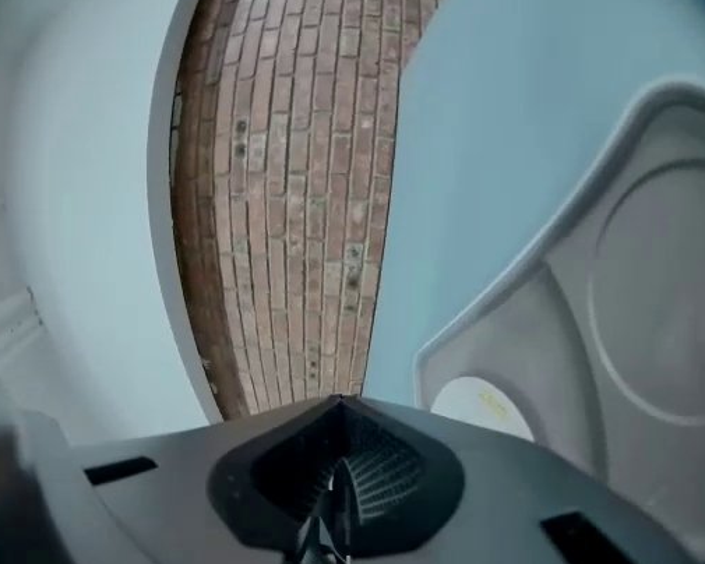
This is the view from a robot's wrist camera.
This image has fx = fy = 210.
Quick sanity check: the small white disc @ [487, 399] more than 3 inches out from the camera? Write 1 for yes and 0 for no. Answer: 1
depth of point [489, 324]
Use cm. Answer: Roughly 15.5 centimetres from the viewpoint.
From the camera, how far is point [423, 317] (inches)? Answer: 13.5 inches.
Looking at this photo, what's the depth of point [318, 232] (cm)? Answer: 64.3 centimetres, roughly.
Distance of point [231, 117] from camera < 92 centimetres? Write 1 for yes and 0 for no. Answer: 1
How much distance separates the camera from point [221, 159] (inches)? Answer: Maybe 21.7 inches.
